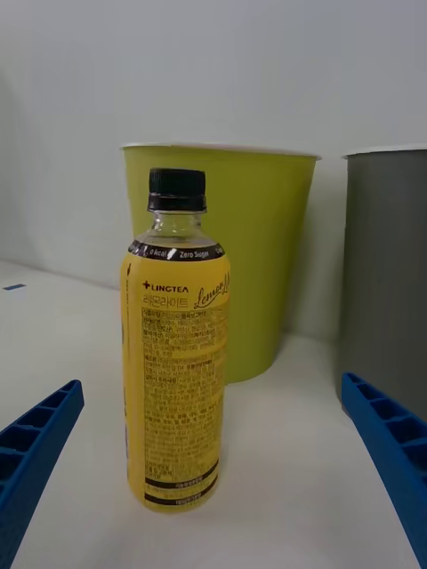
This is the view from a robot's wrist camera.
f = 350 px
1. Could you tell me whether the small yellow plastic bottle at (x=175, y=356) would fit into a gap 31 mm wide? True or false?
False.
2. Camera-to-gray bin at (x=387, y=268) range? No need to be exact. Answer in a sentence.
It's roughly 248 mm from the lens.
